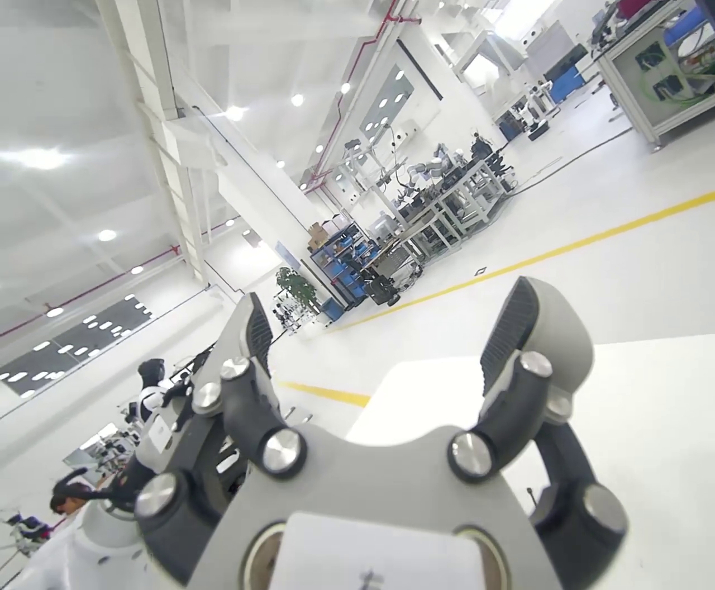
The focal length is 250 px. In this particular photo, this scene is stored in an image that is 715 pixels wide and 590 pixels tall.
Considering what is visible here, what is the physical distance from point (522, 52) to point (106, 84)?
10402mm

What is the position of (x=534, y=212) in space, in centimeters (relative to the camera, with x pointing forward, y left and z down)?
(300.4, -188.2, -76.9)

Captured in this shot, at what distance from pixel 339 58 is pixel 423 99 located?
10.376 feet

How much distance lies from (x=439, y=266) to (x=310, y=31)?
7.93 meters

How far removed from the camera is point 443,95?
8.13 metres

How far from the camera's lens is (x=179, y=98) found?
18.543ft

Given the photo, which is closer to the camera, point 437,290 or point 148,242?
point 437,290

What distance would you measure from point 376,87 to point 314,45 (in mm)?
2352

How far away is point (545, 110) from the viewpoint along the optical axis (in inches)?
291.18

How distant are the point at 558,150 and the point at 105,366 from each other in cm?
1169.5

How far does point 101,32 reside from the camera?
4.61m

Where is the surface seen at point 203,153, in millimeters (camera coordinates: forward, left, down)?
(5581, 3941, -2755)

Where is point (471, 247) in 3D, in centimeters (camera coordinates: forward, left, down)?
(357.5, -132.6, -40.6)

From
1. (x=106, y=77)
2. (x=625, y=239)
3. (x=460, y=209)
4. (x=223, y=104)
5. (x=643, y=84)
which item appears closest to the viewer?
(x=625, y=239)

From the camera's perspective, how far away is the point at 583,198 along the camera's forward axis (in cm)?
242.6

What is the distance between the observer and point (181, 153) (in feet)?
17.67

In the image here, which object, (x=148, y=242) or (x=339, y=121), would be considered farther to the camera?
(x=339, y=121)

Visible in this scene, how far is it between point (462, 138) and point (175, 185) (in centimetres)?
875.2

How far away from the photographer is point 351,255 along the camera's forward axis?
555.2 centimetres

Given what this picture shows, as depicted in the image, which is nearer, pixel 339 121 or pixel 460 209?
pixel 460 209

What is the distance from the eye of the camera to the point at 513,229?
304.3 cm

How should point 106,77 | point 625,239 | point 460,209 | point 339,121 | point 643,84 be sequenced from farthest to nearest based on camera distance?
1. point 339,121
2. point 106,77
3. point 460,209
4. point 643,84
5. point 625,239

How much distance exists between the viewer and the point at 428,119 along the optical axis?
858.4cm
